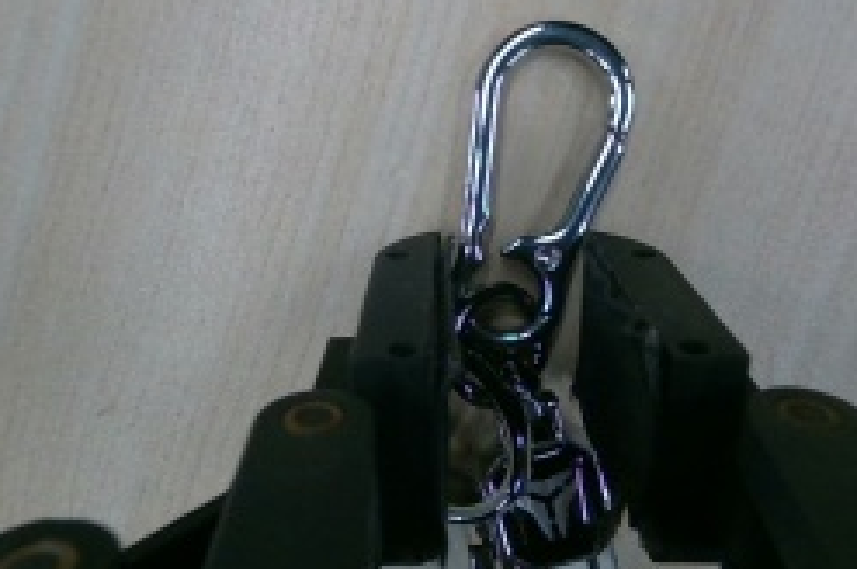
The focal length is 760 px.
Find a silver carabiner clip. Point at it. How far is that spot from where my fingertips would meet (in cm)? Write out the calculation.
Where the fingertips would meet: pixel (518, 293), depth ≈ 11.4 cm
Silver carabiner clip: pixel (542, 251), depth ≈ 9.2 cm
Forward = object depth - fingertip depth = 9.2 - 11.4 = -2.2 cm
Right of the fingertips ≈ 0.1 cm
Down from the fingertips ≈ -0.6 cm
Total distance = sqrt(forward^2 + right^2 + down^2) = sqrt((-2.2)^2 + 0.1^2 + (-0.6)^2) = 2.3 cm
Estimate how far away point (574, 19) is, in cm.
10.6
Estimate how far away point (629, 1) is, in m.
0.106
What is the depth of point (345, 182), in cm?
10.9
